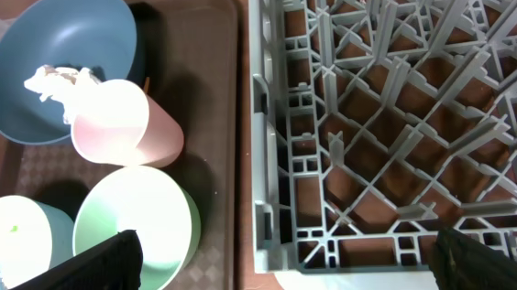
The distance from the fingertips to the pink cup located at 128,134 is 9.9in.
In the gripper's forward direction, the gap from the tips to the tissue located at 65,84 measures 11.0in.
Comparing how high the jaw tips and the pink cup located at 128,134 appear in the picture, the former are lower.
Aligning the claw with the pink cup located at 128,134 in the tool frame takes 6.0in left and 1.6in down.
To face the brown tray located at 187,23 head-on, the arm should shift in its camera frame up.
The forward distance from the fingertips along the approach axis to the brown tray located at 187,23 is 13.0in.
